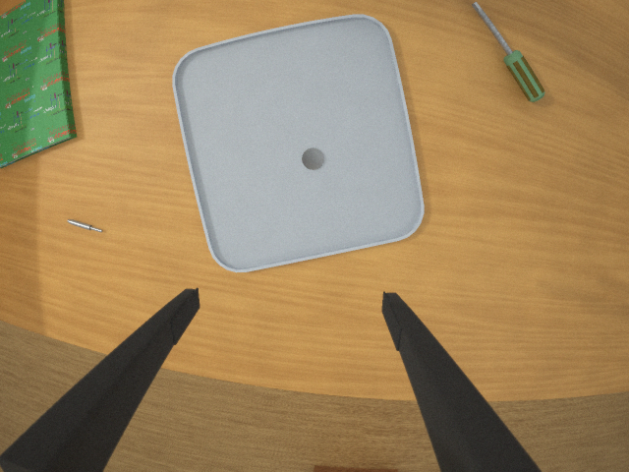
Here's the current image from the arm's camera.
Seen from the camera, the screwdriver at (515, 63) lies at a depth of 360 mm.
Measured in 3D, the distance from the coin at (313, 158) to the plug at (84, 225) is 293 mm.
Along the camera's viewing axis, pixel (255, 122) is 392 mm out.
Looking through the camera, the plug at (84, 225) is about 408 mm away.
The actual distance between the book at (27, 82) and pixel (394, 374) is close to 616 mm.
Pixel (443, 35) sits 376 mm from the camera.
